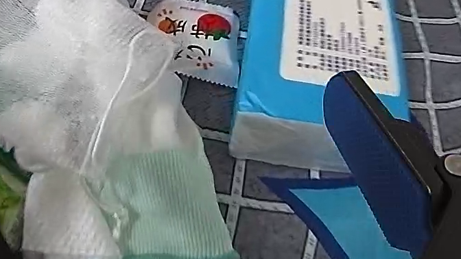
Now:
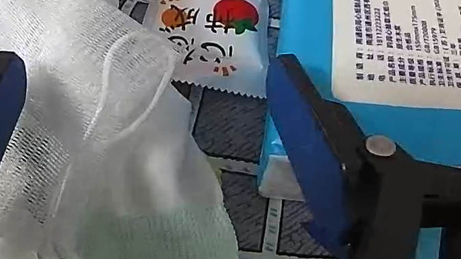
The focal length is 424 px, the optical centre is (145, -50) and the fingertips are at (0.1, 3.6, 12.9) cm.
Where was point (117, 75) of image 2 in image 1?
[138, 56]
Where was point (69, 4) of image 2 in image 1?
[103, 9]
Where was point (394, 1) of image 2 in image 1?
[328, 18]
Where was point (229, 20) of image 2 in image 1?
[209, 30]
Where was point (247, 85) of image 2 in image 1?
[221, 77]
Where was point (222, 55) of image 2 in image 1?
[203, 55]
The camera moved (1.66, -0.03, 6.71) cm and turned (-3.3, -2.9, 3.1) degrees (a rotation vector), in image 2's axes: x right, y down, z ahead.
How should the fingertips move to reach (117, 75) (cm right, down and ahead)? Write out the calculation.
Same point in image 1: (138, 56)
Lens distortion: small
Corrected for the turn = (138, 56) rotated by (3.3, 2.9, -3.1) degrees = (164, 30)
Disparity in x = 164 - 117 = 47 px
Pixels from centre = 164 - 145 = 19 px
Depth = (focal length · move right - pixels from centre · move ahead) / disparity = (424 · 1.66 - 19 · 6.71) / 47 = (703.84 - 127.49) / 47 = 576.35 / 47 = 12.3 cm
Right of the camera = (x - centre x) · depth / focal length = (117 - 145) · 12.3 / 424 = -0.8 cm
Down from the camera = (y - centre y) · depth / focal length = (75 - (-50)) · 12.3 / 424 = 3.6 cm
Offset = (right, down, depth) - fingertips = (-0.8, 3.6, 12.3) - (0.1, 3.6, 12.9) = (-0.9, 0.0, -0.6) cm
Between the fingers? yes
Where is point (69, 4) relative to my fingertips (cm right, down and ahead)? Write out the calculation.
Same point in image 1: (103, 9)
Lens distortion: small
Corrected for the turn = (103, 9) rotated by (3.3, 2.9, -3.1) degrees = (127, -14)
Disparity in x = 127 - 69 = 58 px
Pixels from centre = 127 - 145 = -18 px
Depth = (focal length · move right - pixels from centre · move ahead) / disparity = (424 · 1.66 - (-18) · 6.71) / 58 = (703.84 - (-120.78)) / 58 = 824.62 / 58 = 14.2 cm
Right of the camera = (x - centre x) · depth / focal length = (69 - 145) · 14.2 / 424 = -2.5 cm
Down from the camera = (y - centre y) · depth / focal length = (4 - (-50)) · 14.2 / 424 = 1.8 cm
Offset = (right, down, depth) - fingertips = (-2.5, 1.8, 14.2) - (0.1, 3.6, 12.9) = (-2.6, -1.8, 1.3) cm
Between the fingers? no
